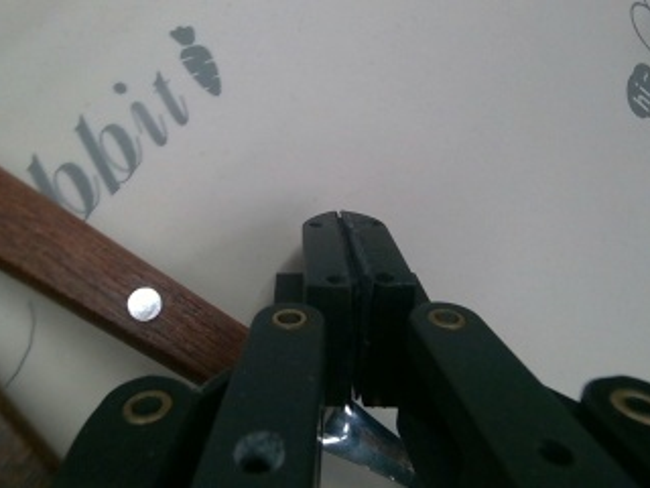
[request] From the wooden handle at pixel (55, 263), how far is point (15, 127), in metres?
[reply] 0.033 m
[request] From the camera, how far is the wooden handle at pixel (55, 263), in metres?
[reply] 0.081 m
[request] Depth of point (344, 114) from the viewer, in metres?
[reply] 0.126 m
[request] Could you work out the distance between point (474, 279) and point (588, 269), in metres?
[reply] 0.050 m
[request] Range to point (88, 249), in metres?
[reply] 0.084 m
[request] Depth of point (3, 358) from the viewer, in metres?
[reply] 0.078 m
[request] Tell me the distance between point (344, 114) and point (88, 249). Use metres.
[reply] 0.077 m
[request] Which would the camera see as farther away: point (588, 269) or point (474, 279)?
[reply] Point (588, 269)
